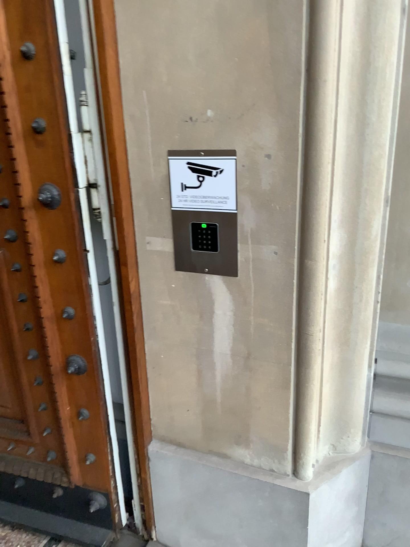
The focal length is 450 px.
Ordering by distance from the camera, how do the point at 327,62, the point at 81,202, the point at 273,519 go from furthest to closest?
the point at 273,519 → the point at 81,202 → the point at 327,62

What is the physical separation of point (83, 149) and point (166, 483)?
1179 millimetres

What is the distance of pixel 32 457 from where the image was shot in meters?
1.74

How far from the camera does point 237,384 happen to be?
55.3 inches

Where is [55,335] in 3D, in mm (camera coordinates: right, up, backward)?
(-486, -222, -1489)

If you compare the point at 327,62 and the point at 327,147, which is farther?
the point at 327,147

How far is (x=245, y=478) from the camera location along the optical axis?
147cm

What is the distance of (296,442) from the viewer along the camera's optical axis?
1.40 metres

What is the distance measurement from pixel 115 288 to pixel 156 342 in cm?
22

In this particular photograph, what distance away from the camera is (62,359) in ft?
4.97

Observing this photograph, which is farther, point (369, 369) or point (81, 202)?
point (369, 369)

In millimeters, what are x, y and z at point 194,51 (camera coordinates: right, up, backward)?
(-24, 540, -1137)

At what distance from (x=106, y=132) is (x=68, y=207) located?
25cm

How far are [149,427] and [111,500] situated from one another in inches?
13.6

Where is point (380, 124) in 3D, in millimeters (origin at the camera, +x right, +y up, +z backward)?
(461, 375, -1190)

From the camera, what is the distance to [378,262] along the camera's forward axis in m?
1.35

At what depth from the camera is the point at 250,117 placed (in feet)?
3.72

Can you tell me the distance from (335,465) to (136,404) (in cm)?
69

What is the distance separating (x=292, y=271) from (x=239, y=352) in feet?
1.03

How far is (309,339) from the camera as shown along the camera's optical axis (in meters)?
1.26

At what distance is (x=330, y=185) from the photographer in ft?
3.90

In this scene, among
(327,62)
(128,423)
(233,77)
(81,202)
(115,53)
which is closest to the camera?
(327,62)
